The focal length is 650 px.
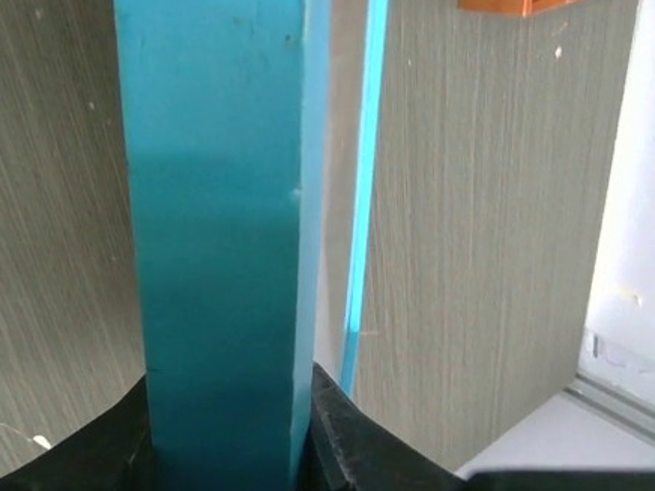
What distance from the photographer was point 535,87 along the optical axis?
523 millimetres

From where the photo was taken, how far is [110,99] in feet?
0.984

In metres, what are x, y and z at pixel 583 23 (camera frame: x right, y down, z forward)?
(0.195, -0.170, 0.535)

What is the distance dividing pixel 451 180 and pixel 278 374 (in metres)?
0.422

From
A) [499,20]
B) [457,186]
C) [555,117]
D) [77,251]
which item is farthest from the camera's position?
[555,117]

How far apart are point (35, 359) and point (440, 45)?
31.3 centimetres

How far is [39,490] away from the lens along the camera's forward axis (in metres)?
0.068

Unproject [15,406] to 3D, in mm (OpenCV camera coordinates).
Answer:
(-162, 83, 316)

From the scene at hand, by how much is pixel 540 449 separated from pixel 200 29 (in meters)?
0.730

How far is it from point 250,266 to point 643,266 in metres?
0.692

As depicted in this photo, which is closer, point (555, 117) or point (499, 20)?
point (499, 20)

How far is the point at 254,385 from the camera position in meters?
0.089

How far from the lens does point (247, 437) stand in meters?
0.091

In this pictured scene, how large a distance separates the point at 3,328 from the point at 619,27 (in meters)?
0.527

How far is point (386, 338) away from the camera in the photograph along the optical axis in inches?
20.10

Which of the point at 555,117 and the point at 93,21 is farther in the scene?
the point at 555,117

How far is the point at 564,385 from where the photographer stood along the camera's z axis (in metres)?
0.769

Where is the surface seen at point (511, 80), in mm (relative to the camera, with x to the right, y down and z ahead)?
(132, -119, 499)

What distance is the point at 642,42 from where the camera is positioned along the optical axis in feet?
1.964

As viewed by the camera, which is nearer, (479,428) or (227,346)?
(227,346)

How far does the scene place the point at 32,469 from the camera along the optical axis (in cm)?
7.7

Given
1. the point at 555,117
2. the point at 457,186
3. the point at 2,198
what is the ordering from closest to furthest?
the point at 2,198 < the point at 457,186 < the point at 555,117

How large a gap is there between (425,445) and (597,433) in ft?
0.791
